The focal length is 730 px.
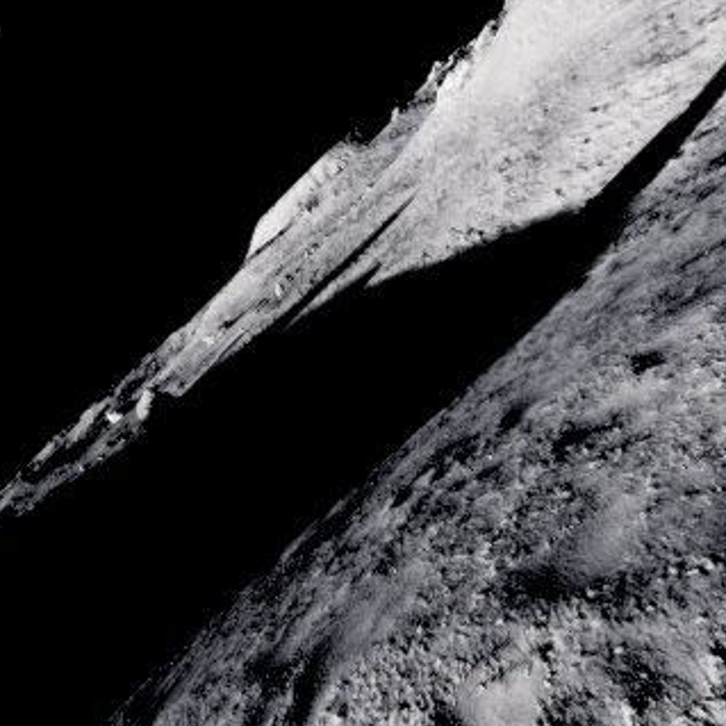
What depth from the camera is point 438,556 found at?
658 centimetres

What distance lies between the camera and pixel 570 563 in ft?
15.2

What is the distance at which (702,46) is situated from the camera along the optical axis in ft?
111

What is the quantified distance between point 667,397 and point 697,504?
1781 mm

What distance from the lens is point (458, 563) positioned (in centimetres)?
605

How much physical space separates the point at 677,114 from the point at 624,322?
1008 inches

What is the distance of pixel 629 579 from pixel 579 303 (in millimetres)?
11557

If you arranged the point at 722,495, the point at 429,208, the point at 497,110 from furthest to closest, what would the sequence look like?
the point at 497,110
the point at 429,208
the point at 722,495

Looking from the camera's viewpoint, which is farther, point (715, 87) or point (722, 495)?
point (715, 87)

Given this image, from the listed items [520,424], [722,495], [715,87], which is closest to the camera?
[722,495]

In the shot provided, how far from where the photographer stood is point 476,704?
414 centimetres

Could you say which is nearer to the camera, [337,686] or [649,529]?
[649,529]

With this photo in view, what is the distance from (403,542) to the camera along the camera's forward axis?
777cm

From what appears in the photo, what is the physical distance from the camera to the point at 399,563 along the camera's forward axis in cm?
724

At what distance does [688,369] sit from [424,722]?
3.38 m

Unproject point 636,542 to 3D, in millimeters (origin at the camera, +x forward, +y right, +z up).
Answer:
(4276, 1526, -1003)

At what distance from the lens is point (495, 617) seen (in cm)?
473

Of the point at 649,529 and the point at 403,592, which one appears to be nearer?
the point at 649,529

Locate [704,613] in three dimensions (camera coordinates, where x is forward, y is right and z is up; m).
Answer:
(3.36, 1.49, -1.09)

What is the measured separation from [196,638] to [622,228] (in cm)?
1748

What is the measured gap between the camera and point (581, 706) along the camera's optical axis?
11.5 feet

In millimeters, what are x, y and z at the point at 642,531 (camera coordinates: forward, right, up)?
(4333, 1585, -951)

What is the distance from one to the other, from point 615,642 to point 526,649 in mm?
644
